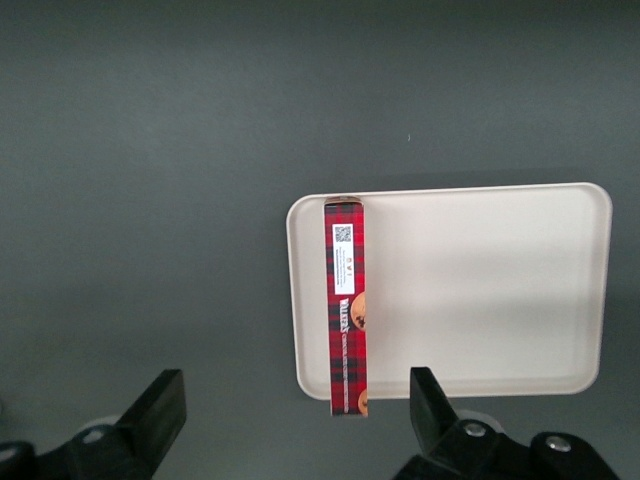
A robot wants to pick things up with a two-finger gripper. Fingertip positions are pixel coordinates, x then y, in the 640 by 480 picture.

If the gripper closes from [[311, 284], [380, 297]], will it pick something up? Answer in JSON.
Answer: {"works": true}

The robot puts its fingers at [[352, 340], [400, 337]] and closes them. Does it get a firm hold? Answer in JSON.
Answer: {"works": false, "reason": "finger_hits_object"}

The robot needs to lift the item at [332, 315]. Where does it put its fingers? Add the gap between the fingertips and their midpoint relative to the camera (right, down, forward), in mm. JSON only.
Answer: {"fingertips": [[318, 305], [373, 304]], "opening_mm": 59, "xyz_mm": [25, 64, 415]}

